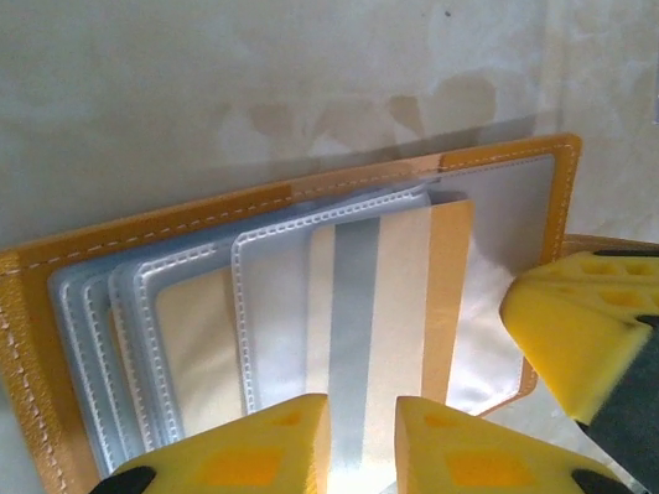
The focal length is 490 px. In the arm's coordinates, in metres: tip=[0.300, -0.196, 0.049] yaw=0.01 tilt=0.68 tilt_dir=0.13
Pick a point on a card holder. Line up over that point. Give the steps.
Card holder: at (524, 207)
Where the gripper would land: (292, 356)
Error right in the picture: about 0.084 m
Error up in the picture: about 0.020 m
Picture right, in the arm's axes = (cos(yaw), sin(yaw)) = (cos(0.01), sin(0.01)) = (1.000, 0.010)
Picture up, in the arm's axes = (-sin(yaw), cos(yaw)) = (-0.010, 1.000)
Move = error right * picture right + error up * picture up = 0.084 * (1.000, 0.010) + 0.020 * (-0.010, 1.000) = (0.084, 0.021) m
Goal = tip + move = (0.300, -0.196) + (0.084, 0.021) = (0.384, -0.175) m
Length of the move = sqrt(0.084^2 + 0.021^2) = 0.087 m
Lined up before the move (within 0.02 m)? 0.087 >= 0.02, so no
